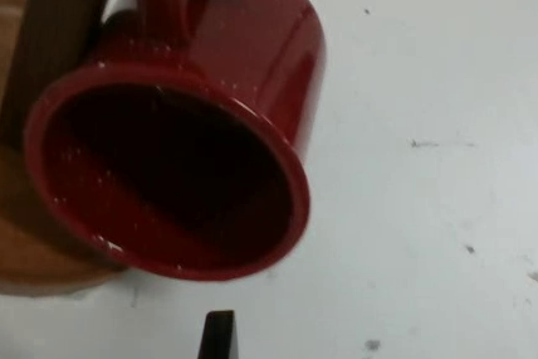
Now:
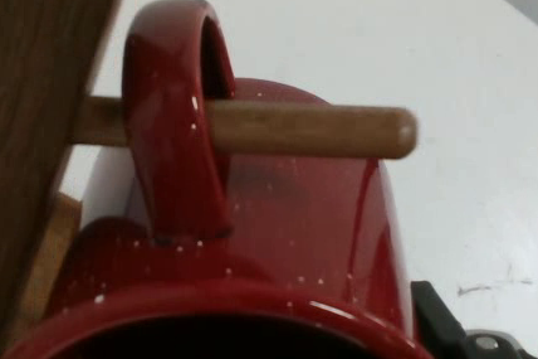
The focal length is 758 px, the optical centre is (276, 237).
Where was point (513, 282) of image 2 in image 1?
[458, 144]
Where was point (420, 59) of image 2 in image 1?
out of view
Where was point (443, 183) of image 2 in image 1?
[410, 61]
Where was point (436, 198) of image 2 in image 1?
[403, 72]
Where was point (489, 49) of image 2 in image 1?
out of view
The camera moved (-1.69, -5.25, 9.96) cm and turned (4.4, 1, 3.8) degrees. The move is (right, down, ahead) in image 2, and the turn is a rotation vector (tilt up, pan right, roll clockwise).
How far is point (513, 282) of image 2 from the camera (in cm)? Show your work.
Match in image 1: (458, 144)
Lens distortion: small
Corrected for the turn = (458, 144) rotated by (-4.4, -1, -3.8) degrees = (438, 192)
Disparity in y = 192 − 282 = -90 px
Pixels from centre = 192 − 237 = -45 px
Depth = (focal length × move down − pixels from centre × move ahead) ÷ disparity = (758 × (-5.25) − (-45) × 9.96) ÷ (-90) = (-3979.5 − (-448.2)) ÷ (-90) = -3531.3 ÷ (-90) = 39.2 cm
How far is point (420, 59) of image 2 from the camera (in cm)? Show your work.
Match in image 1: out of view, so can't triangulate
Depth ≈ 45.8 cm
